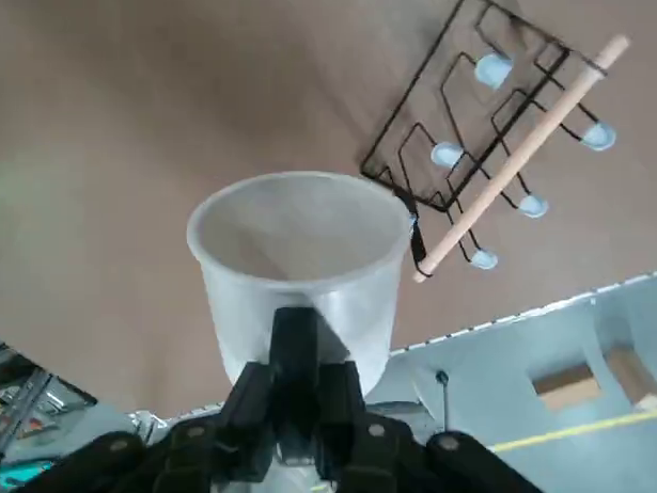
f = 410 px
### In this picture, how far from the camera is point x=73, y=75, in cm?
47.8 centimeters.

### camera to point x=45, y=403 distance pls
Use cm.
198.7 centimeters.

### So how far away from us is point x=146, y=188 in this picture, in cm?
56.7 centimeters.

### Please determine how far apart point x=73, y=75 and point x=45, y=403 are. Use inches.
82.6 inches.

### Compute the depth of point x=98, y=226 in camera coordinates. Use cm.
60.9 centimeters.

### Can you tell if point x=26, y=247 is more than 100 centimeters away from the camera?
No.

